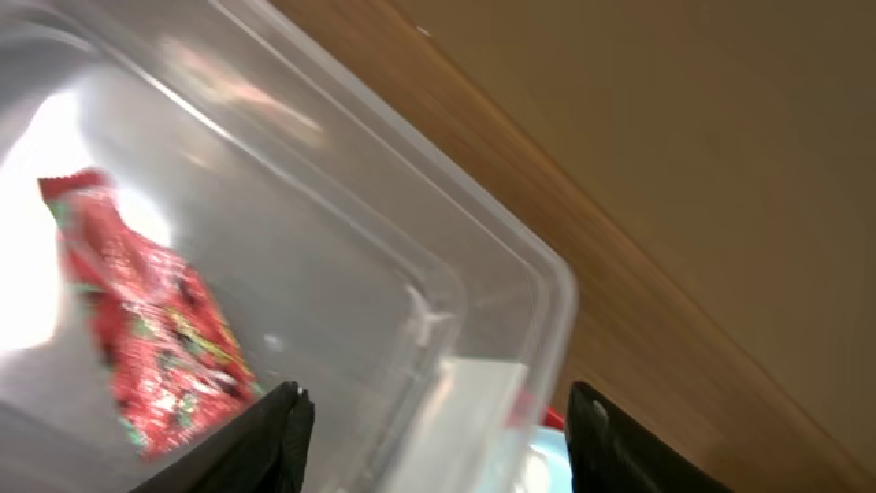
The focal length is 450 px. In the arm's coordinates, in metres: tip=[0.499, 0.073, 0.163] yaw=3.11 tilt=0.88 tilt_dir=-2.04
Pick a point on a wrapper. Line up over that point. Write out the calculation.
Wrapper: pixel (144, 329)
Where the gripper would land: (292, 395)
Gap right in the picture ≈ -0.074 m
Gap up in the picture ≈ 0.029 m
Picture right, in the arm's axes = (cos(yaw), sin(yaw)) = (cos(3.11), sin(3.11)) = (-1.000, 0.032)
Picture up, in the arm's axes = (-sin(yaw), cos(yaw)) = (-0.032, -1.000)
Move = gap right * picture right + gap up * picture up = -0.074 * (-1.000, 0.032) + 0.029 * (-0.032, -1.000) = (0.073, -0.031) m
New position = tip + move = (0.499, 0.073) + (0.073, -0.031) = (0.572, 0.042) m
Distance to move = sqrt(0.073^2 + (-0.031)^2) = 0.079 m
Lined up already (within 0.02 m)? 0.079 >= 0.02, so no
